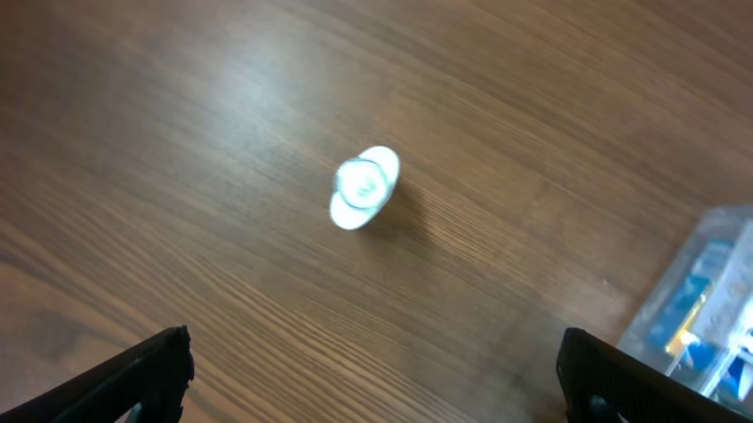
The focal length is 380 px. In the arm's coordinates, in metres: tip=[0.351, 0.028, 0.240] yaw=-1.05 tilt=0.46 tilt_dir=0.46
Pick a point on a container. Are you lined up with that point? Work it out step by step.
Container: pixel (706, 299)
Where the gripper would land: (368, 251)
Error right in the image ≈ 0.277 m
Error up in the image ≈ -0.033 m
Image right, in the arm's axes = (cos(yaw), sin(yaw)) = (cos(-1.05), sin(-1.05)) = (0.498, -0.867)
Image up, in the arm's axes = (-sin(yaw), cos(yaw)) = (0.867, 0.498)
Move = error right × image right + error up × image up = 0.277 × (0.498, -0.867) + (-0.033) × (0.867, 0.498) = (0.109, -0.257) m
New position = tip + move = (0.351, 0.028) + (0.109, -0.257) = (0.460, -0.229) m
Length of the move = √(0.109² + (-0.257)²) = 0.279 m
Lined up (within 0.02 m)? 0.279 ≥ 0.02, so no
